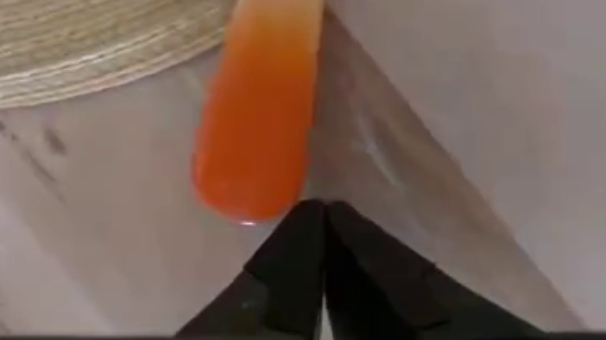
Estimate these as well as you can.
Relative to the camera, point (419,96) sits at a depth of 8.8 centimeters.
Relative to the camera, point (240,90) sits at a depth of 8.7 centimeters.
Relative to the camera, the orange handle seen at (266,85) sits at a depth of 8.6 centimeters.
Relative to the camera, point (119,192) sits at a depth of 10.2 centimeters.
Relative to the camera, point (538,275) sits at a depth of 9.4 centimeters.
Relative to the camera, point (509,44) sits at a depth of 8.3 centimeters.
